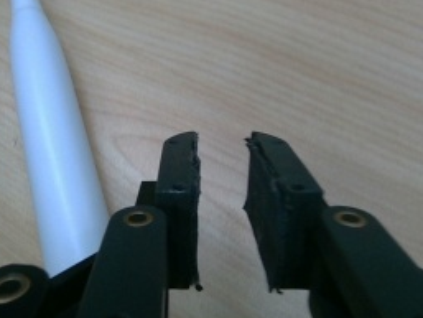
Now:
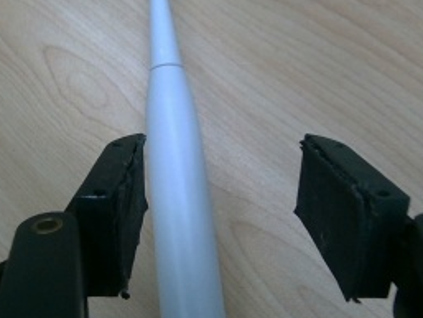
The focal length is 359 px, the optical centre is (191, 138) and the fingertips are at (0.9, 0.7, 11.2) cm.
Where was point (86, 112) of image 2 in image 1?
out of view
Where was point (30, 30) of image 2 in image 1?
out of view
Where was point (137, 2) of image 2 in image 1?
out of view
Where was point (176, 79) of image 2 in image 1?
[34, 17]
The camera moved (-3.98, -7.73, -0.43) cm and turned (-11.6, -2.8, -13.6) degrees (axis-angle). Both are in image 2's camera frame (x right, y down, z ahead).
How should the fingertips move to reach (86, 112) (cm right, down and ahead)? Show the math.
Same point in image 1: out of view, so can't triangulate
Depth ≈ 17.3 cm
Right of the camera = (x - centre x) * depth / focal length = (86 - 191) * 17.3 / 359 = -5.1 cm
Down from the camera = (y - centre y) * depth / focal length = (112 - 138) * 17.3 / 359 = -1.3 cm
From the fingertips = (right, down, depth) - fingertips = (-5.1, -1.3, 17.3) - (0.9, 0.7, 11.2) = (-6.0, -2.0, 6.1) cm
Between the fingers? no
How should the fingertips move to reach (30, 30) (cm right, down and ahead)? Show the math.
Same point in image 1: out of view, so can't triangulate
Depth ≈ 18.4 cm
Right of the camera = (x - centre x) * depth / focal length = (30 - 191) * 18.4 / 359 = -8.3 cm
Down from the camera = (y - centre y) * depth / focal length = (30 - 138) * 18.4 / 359 = -5.5 cm
From the fingertips = (right, down, depth) - fingertips = (-8.3, -5.5, 18.4) - (0.9, 0.7, 11.2) = (-9.2, -6.2, 7.2) cm
Between the fingers? no
